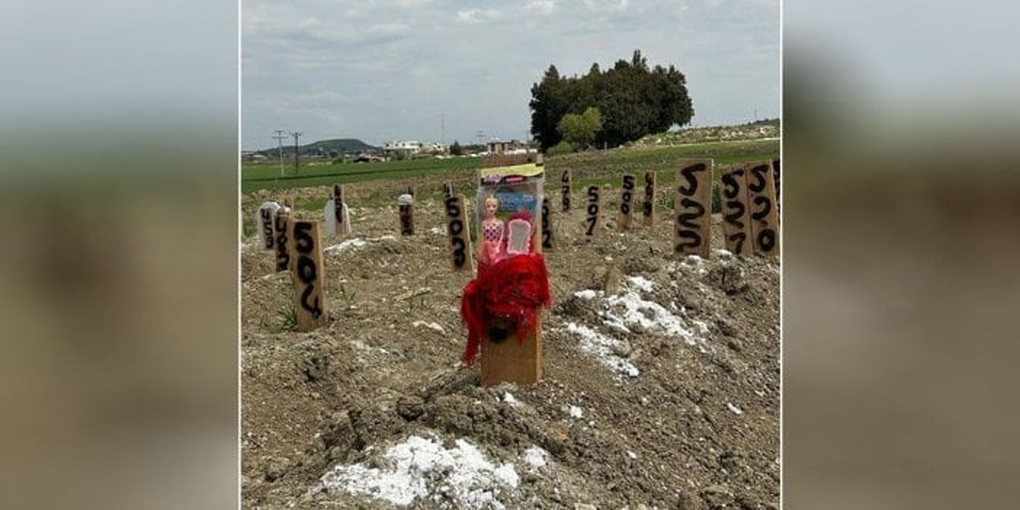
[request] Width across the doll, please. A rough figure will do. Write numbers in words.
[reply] six centimetres
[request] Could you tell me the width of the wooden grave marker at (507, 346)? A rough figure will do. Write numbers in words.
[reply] sixteen centimetres
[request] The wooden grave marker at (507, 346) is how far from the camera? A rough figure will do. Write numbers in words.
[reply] three hundred seven centimetres
